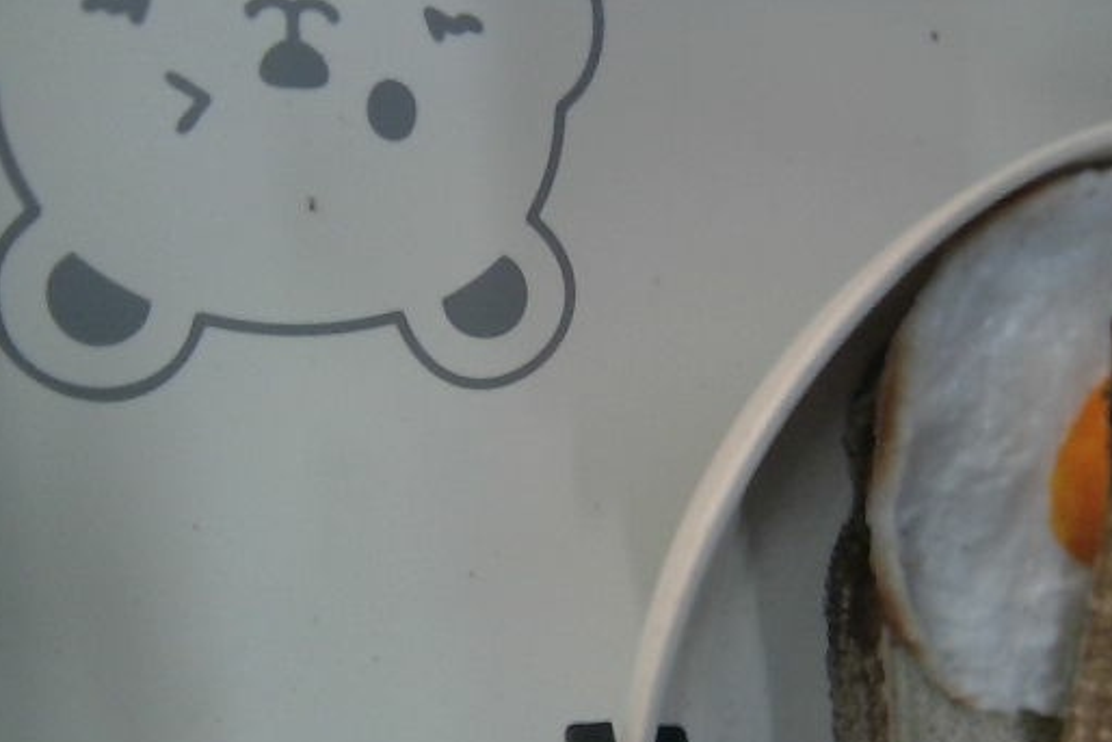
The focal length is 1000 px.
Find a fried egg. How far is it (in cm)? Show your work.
Pixel: (994, 466)
Opposite edges: (923, 668), (1109, 169)
Span in the image = sqrt((1109 - 923)^2 + (668 - 169)^2) = 533 px
True span: about 8.4 cm
Distance from the camera = focal length * true span / span in the image = 1000 * 8.4 / 533 = 15.8 cm
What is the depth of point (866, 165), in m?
0.213
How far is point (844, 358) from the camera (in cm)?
16.7
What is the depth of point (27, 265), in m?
0.173
